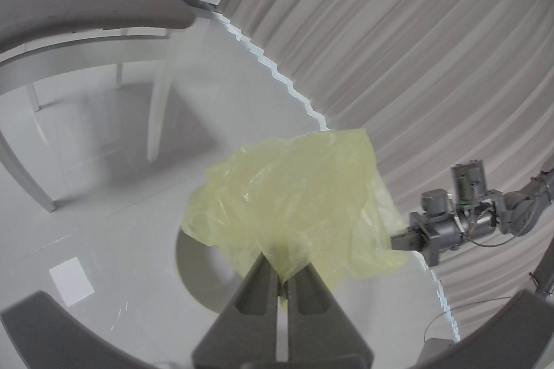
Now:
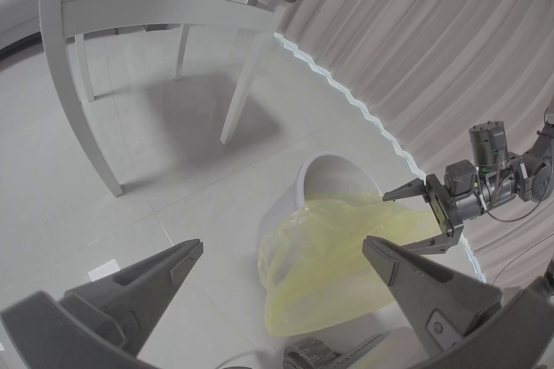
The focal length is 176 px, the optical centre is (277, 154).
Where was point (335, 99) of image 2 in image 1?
[291, 110]
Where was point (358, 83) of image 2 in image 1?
[319, 94]
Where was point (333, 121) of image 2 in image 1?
[282, 135]
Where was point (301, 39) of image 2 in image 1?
[267, 44]
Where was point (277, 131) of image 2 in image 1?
[212, 147]
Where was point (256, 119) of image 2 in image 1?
[192, 134]
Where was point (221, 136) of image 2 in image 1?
[147, 154]
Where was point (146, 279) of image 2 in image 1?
on the gripper
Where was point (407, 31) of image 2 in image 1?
[374, 45]
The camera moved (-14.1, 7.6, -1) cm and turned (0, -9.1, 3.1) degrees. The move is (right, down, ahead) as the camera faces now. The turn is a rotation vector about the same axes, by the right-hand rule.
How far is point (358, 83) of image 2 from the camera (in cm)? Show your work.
Same point in image 1: (319, 94)
Lens distortion: too large to triangulate
Estimated depth ≈ 128.1 cm
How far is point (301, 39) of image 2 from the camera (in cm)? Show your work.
Same point in image 1: (267, 44)
Lens distortion: too large to triangulate
Estimated depth ≈ 143.4 cm
